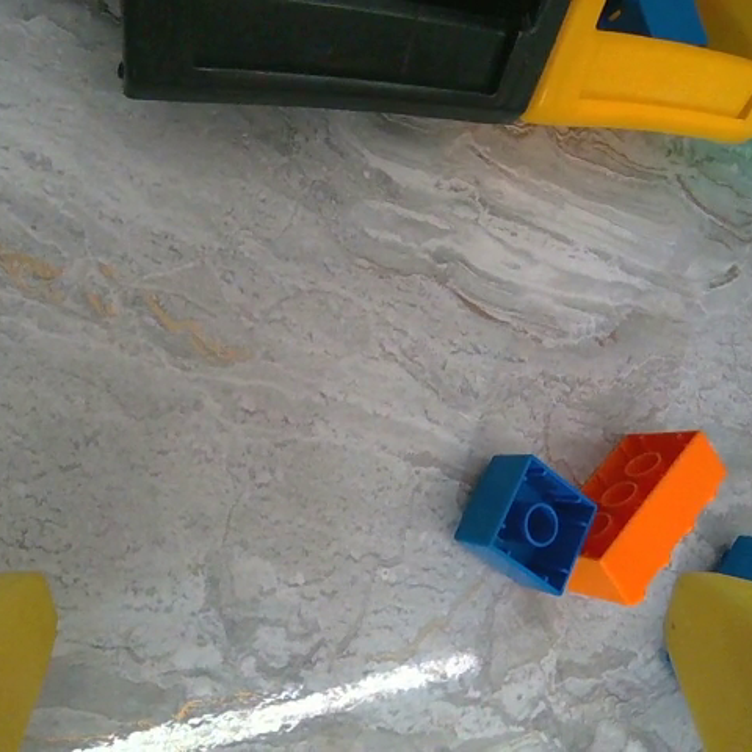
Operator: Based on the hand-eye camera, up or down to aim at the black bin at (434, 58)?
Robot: up
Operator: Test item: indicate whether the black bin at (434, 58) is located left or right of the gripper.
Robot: right
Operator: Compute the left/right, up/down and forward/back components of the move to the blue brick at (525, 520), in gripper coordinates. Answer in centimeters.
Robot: right: 5.0, down: 4.7 and forward: 8.0
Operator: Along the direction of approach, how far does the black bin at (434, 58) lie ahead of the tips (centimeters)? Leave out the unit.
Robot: 12.5
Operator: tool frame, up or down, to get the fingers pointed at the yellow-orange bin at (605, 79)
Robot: up
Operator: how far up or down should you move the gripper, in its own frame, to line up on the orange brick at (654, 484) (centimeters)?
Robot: down: 4.5
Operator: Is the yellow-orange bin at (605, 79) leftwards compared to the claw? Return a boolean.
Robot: False
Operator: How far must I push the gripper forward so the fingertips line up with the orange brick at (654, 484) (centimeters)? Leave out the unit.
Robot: 9.6
